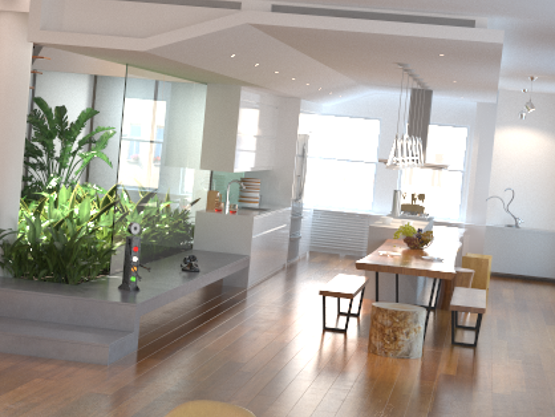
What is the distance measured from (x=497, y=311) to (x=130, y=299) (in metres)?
5.41

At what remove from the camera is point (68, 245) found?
9828 mm

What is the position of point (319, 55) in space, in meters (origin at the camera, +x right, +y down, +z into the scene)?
(0.39, -1.42, 10.84)

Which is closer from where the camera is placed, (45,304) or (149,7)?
(149,7)

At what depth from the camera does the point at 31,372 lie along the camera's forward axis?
26.5 feet

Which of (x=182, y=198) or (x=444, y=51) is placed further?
(x=182, y=198)

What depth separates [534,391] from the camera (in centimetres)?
893

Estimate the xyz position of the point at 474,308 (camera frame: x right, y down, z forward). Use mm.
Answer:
(1766, 896, 10503)

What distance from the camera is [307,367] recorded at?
29.8ft

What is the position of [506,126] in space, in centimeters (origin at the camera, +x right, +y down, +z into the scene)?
(337, -120, 1721)

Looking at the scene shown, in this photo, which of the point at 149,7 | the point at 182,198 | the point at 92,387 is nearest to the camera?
the point at 92,387

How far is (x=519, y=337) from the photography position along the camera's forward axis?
451 inches

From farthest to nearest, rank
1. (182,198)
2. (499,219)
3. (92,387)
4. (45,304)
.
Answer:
1. (499,219)
2. (182,198)
3. (45,304)
4. (92,387)

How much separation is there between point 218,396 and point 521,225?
1026cm

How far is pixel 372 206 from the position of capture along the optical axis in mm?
18252

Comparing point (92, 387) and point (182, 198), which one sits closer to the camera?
point (92, 387)

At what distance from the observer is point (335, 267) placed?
53.4ft

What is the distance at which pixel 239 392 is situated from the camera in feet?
26.3

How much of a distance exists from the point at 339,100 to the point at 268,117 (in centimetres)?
266

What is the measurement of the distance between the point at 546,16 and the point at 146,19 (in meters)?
2.86

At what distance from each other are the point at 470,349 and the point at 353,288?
1.25 meters

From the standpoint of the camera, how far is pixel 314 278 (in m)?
14.8

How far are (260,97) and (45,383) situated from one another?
720 centimetres
